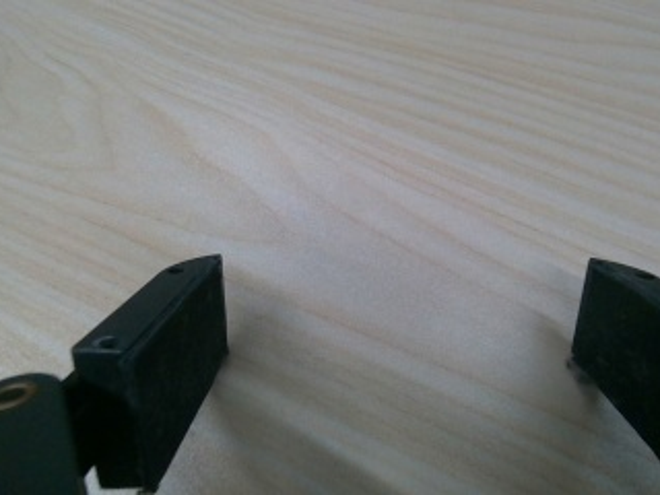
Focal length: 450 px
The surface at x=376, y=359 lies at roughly 10 cm from the camera.
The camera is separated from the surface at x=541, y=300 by 11 cm.
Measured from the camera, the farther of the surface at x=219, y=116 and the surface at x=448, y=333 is the surface at x=219, y=116.
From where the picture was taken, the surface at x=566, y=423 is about 9 cm away.
